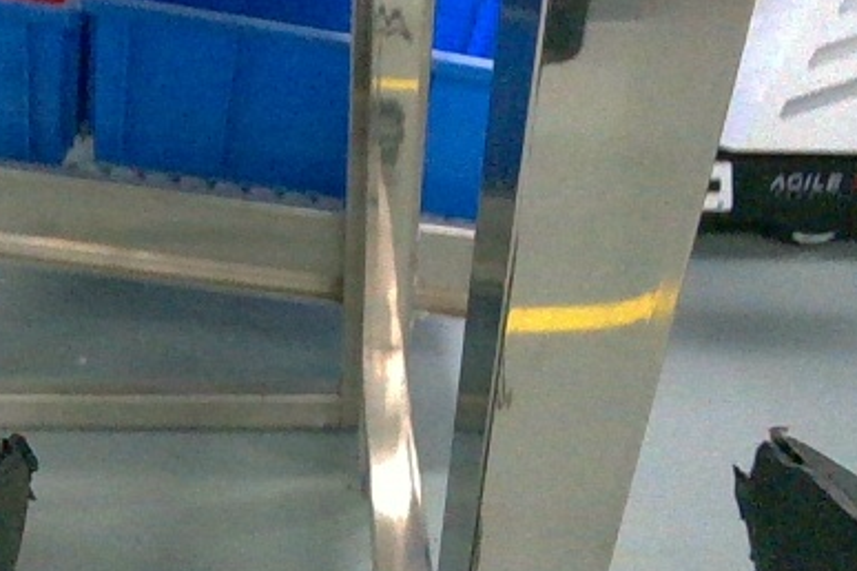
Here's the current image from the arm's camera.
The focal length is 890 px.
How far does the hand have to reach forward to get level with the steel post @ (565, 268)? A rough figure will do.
Still 9 centimetres.
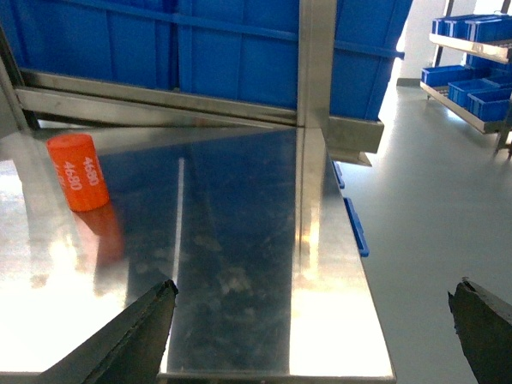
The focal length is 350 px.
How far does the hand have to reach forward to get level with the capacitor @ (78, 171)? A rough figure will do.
Still 29 centimetres.
